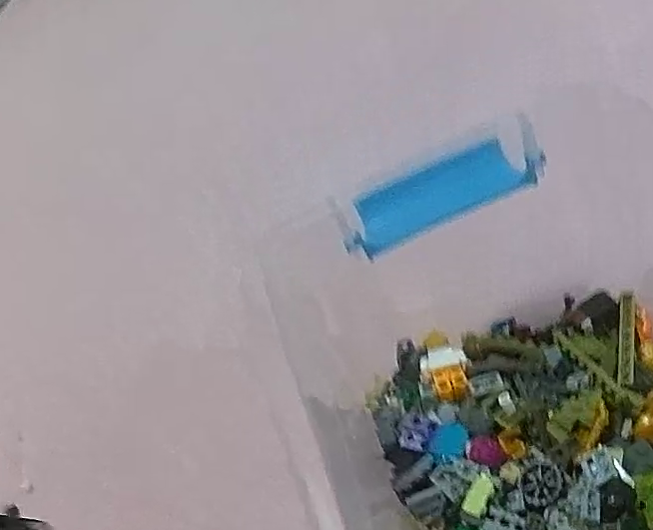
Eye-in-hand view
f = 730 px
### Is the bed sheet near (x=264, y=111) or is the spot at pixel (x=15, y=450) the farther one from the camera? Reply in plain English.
When the bed sheet near (x=264, y=111) and the spot at pixel (x=15, y=450) are compared by camera distance, the farther is the bed sheet near (x=264, y=111).

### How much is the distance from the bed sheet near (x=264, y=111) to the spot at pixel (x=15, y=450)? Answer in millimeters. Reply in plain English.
The segment joining the bed sheet near (x=264, y=111) and the spot at pixel (x=15, y=450) has a length of 370 mm.

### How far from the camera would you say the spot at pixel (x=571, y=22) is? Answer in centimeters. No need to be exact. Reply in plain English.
The camera is separated from the spot at pixel (x=571, y=22) by 64 cm.

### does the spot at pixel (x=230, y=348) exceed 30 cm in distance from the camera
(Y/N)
Y

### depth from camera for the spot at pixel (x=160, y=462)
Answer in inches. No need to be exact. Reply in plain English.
The distance from the camera to the spot at pixel (x=160, y=462) is 18 in.

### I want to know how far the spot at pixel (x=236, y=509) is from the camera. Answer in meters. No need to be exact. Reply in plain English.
Seen from the camera, the spot at pixel (x=236, y=509) lies at a depth of 0.41 m.

